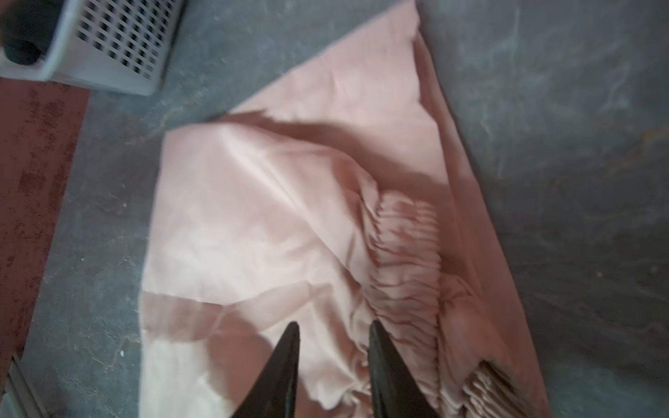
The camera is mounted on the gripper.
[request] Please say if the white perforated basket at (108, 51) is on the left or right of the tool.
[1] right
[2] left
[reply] [2] left
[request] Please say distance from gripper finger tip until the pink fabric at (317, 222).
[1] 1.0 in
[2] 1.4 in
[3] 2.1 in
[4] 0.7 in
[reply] [3] 2.1 in
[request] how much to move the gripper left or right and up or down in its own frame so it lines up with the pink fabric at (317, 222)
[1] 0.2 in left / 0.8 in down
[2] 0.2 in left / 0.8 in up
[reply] [2] 0.2 in left / 0.8 in up
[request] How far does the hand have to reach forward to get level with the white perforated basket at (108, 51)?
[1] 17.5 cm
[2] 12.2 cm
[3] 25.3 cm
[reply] [3] 25.3 cm
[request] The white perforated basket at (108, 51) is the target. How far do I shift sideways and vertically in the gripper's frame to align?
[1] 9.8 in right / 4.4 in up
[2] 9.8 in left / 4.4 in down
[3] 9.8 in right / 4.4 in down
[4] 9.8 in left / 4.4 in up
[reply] [4] 9.8 in left / 4.4 in up
